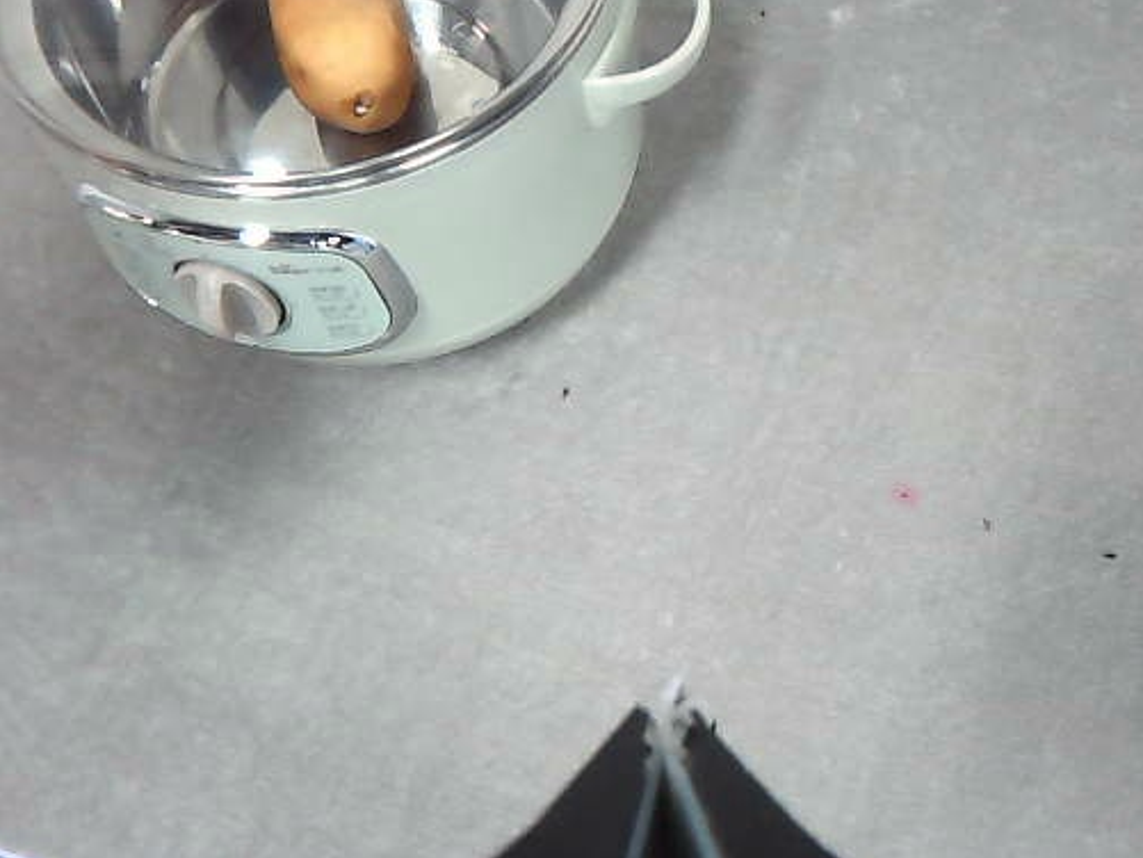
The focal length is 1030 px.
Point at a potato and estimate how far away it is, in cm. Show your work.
Position in the image: (343, 39)
Edge pixels: (281, 61), (414, 61)
Span in pixels = 414 - 281 = 133 px
Physical span: about 5.1 cm
Distance = focal length * physical span / span in pixels = 1030 * 5.1 / 133 = 39.5 cm
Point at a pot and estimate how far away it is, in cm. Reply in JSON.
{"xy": [277, 229], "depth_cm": 35.5}
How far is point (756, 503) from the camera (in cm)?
45.5
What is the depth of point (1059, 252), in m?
0.497
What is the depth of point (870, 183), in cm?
51.0
